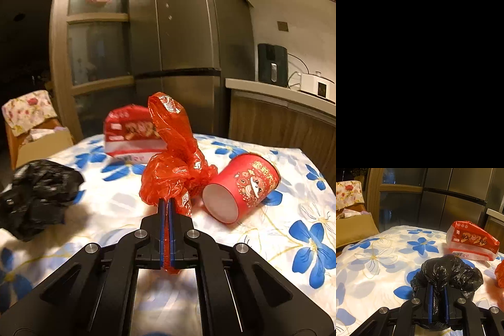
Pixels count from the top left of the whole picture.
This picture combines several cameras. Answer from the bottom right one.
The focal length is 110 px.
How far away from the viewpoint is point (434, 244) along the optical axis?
1.120ft

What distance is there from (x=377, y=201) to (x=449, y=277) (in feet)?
3.43

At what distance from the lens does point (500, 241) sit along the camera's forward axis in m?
0.71

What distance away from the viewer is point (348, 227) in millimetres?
610

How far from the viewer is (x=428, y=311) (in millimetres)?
66

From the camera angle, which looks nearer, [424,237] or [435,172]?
[424,237]

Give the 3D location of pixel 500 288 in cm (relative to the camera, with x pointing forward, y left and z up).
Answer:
(19.7, -19.4, -9.1)

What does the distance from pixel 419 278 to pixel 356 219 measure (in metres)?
0.81

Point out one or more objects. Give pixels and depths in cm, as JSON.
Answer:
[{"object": "crumpled black plastic bag", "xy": [447, 273], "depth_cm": 10.1}]

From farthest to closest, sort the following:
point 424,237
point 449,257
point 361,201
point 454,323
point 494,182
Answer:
1. point 361,201
2. point 494,182
3. point 424,237
4. point 449,257
5. point 454,323

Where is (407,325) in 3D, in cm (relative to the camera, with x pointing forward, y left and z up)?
(5.1, 0.9, -4.2)

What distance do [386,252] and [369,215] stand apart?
2.355 feet

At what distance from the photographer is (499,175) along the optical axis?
57.5 centimetres

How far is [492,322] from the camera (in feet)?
0.14

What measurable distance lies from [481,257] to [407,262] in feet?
0.68

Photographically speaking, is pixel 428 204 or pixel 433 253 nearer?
pixel 433 253

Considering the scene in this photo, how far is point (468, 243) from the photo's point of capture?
0.904ft

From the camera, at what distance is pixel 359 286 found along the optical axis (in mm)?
160
